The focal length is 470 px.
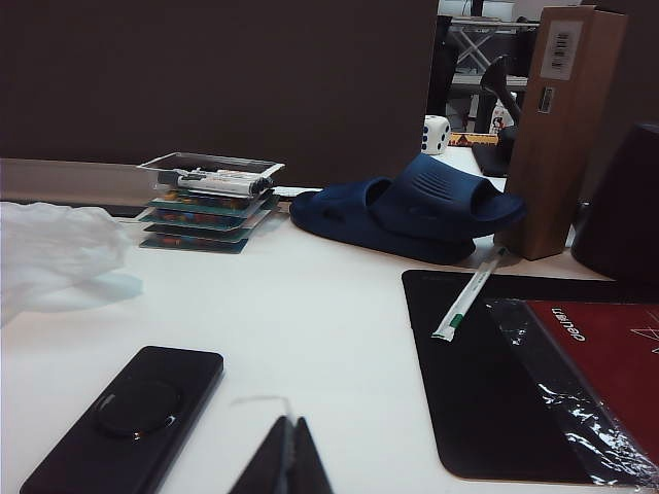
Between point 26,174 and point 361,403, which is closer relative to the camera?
point 361,403

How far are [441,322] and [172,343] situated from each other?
24.9 centimetres

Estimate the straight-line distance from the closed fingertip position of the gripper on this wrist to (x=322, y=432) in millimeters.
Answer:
248

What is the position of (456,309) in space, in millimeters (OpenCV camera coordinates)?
(121, 64, 467)

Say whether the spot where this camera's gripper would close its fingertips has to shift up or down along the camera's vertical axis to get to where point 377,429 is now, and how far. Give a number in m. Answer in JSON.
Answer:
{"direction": "down", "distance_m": 0.092}

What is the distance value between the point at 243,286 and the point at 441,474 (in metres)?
0.29

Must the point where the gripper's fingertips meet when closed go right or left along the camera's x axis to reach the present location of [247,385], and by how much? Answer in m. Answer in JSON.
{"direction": "left", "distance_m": 0.060}

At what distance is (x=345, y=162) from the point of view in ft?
2.51

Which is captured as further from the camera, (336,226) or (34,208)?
(336,226)

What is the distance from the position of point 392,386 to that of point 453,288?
0.584 ft

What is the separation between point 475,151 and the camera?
3.789 ft

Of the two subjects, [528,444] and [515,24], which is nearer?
[528,444]

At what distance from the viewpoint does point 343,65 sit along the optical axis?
2.299ft

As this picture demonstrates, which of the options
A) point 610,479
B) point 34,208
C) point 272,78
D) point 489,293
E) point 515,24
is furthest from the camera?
point 515,24

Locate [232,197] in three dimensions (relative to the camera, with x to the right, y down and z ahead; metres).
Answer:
(-0.137, -0.064, 0.620)

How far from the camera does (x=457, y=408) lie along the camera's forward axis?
35.0 centimetres

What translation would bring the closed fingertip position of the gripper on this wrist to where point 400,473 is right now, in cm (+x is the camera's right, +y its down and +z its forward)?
(5.0, 10.7, 20.2)

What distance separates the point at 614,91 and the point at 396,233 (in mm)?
404

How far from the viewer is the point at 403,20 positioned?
0.67 m

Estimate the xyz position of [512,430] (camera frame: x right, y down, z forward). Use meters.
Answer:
(0.124, 0.130, 0.331)

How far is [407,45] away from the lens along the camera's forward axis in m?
0.69

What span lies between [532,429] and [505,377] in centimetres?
5.4

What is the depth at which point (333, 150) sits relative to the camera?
75.8cm

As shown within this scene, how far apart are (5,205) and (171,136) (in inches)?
14.57

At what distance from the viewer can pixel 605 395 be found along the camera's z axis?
36.2cm

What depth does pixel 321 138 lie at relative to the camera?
2.463 feet

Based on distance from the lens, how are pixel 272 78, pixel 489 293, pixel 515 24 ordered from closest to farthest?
pixel 489 293
pixel 272 78
pixel 515 24
